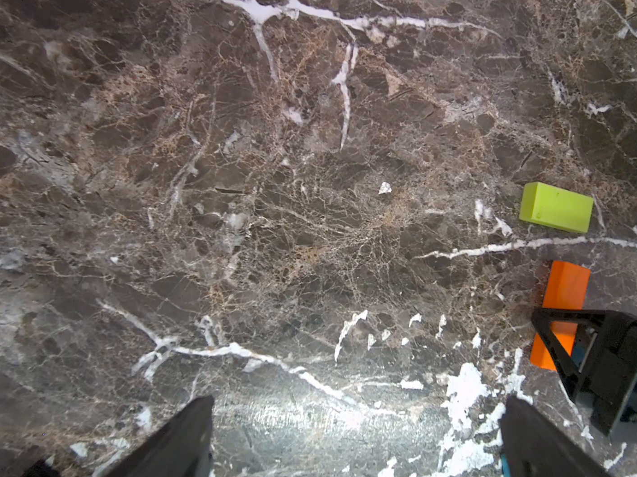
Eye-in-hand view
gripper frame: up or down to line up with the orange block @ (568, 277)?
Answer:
down
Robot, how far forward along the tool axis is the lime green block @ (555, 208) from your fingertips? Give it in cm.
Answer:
18.0 cm
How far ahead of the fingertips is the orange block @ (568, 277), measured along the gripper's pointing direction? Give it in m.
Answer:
0.160 m
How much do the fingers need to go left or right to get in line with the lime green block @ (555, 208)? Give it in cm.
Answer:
16.8 cm right
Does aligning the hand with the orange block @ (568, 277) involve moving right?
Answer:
yes
